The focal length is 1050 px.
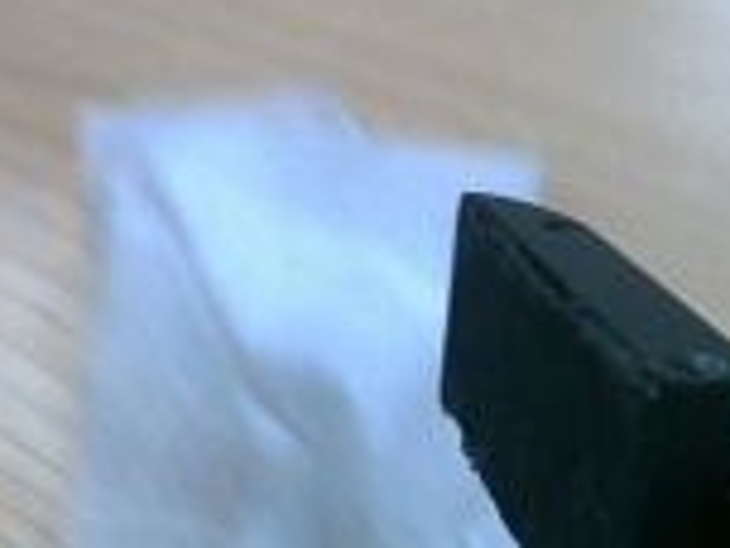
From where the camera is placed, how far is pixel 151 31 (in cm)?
20.3

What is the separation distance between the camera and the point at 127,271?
0.567 feet

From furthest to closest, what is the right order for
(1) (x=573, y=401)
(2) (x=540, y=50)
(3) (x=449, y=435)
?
(2) (x=540, y=50), (3) (x=449, y=435), (1) (x=573, y=401)

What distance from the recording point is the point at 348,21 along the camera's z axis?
207mm

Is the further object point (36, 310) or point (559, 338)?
point (36, 310)

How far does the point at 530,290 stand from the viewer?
89 millimetres

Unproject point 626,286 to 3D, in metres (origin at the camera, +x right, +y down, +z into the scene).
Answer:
(0.019, 0.001, 0.087)

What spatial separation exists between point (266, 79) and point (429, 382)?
6.7 centimetres

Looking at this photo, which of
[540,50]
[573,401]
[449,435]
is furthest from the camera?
[540,50]

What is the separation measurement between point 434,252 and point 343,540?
5.1cm

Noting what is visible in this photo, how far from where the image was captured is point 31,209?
0.584 feet

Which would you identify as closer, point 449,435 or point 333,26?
point 449,435

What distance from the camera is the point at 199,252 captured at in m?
0.17

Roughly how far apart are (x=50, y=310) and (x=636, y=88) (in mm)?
112

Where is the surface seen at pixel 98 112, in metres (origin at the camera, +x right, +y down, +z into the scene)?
(-0.050, -0.030, 0.191)

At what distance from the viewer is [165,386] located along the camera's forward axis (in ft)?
0.53

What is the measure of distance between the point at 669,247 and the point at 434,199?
0.04m

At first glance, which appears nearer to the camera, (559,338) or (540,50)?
(559,338)

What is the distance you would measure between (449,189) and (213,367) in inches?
2.05

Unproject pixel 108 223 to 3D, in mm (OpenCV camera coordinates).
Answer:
(-45, -9, 177)

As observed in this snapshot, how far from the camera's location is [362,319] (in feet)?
0.56

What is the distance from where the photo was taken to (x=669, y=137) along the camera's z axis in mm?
195
